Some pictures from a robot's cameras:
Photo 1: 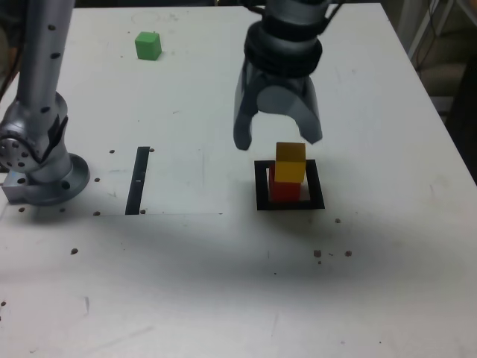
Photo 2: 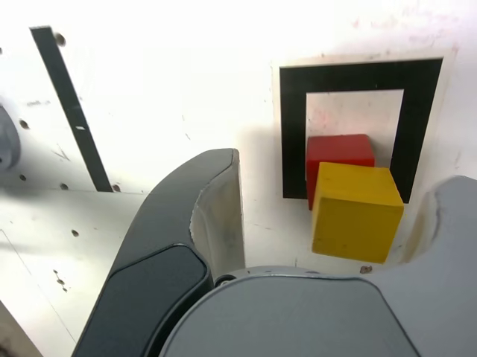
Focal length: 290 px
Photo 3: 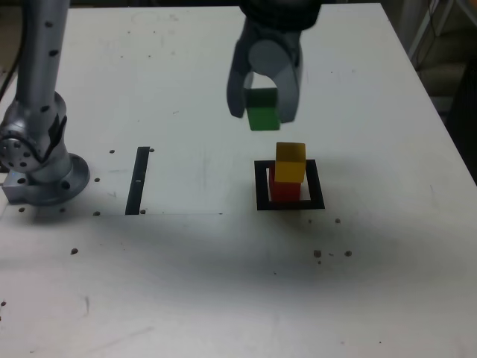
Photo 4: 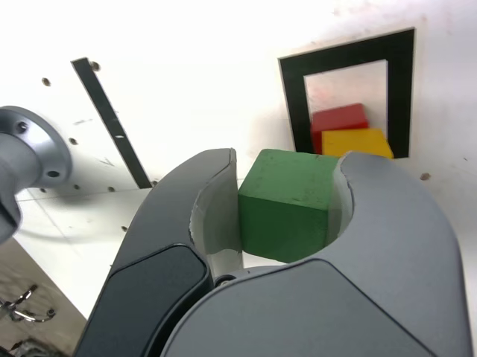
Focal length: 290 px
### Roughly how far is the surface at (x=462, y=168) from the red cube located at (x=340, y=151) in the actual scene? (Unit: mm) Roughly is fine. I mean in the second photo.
92

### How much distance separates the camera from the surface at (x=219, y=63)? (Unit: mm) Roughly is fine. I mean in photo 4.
245

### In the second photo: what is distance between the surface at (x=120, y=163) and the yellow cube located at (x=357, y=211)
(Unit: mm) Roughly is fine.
211

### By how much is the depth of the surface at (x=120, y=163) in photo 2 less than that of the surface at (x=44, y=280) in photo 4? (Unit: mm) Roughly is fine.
1777

